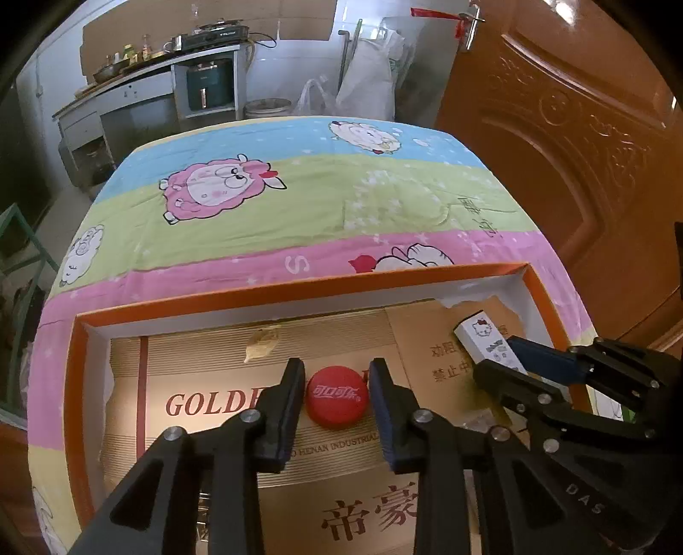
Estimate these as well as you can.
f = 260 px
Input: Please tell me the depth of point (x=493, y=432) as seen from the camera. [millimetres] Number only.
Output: 65
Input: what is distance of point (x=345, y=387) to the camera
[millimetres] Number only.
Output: 114
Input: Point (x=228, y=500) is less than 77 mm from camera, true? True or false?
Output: true
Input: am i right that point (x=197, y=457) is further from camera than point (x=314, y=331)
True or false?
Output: false
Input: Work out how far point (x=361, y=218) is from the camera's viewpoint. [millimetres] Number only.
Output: 200
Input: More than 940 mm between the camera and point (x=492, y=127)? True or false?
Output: false
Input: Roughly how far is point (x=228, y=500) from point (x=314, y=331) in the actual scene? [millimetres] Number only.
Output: 103
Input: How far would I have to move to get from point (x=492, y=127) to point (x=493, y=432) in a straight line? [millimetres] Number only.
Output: 746
